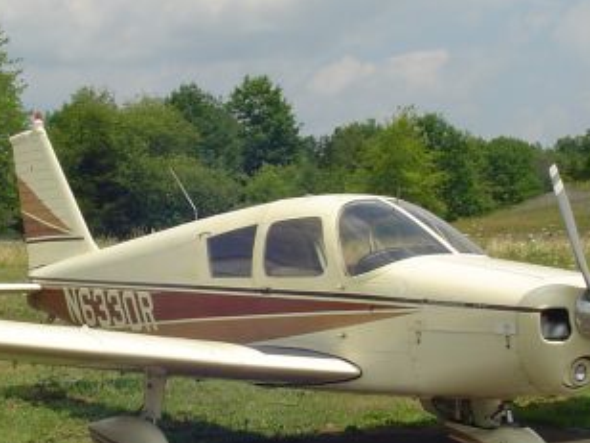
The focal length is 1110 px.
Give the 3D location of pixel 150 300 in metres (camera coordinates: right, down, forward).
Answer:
(-1.37, 0.74, 10.41)

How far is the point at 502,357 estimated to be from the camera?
25.7 feet

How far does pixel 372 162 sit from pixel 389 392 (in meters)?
37.5

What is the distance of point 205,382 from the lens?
1350 cm

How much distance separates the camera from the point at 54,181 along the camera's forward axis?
1290 cm

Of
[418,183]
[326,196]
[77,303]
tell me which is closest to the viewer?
[326,196]

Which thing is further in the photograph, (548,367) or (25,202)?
(25,202)

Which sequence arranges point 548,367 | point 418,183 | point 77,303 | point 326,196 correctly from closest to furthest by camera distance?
1. point 548,367
2. point 326,196
3. point 77,303
4. point 418,183

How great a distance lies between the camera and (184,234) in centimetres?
1017

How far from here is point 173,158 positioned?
55.6 metres

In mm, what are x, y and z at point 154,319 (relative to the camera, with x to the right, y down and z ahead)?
(-1327, 920, 10388)

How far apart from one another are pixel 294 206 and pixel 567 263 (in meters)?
14.9

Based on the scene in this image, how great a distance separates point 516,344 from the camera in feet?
25.4

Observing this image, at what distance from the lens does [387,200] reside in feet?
30.6

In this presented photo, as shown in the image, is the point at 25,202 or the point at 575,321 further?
the point at 25,202

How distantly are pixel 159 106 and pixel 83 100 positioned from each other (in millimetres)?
5133

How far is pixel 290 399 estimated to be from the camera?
12.5m

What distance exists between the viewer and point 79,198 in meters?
51.9

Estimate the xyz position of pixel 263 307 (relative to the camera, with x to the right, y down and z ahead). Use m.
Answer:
(-0.27, 0.73, 9.38)

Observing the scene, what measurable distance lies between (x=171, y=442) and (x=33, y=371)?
430 centimetres

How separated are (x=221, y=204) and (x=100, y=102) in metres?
25.4

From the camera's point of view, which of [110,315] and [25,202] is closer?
[110,315]

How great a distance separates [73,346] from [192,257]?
238cm
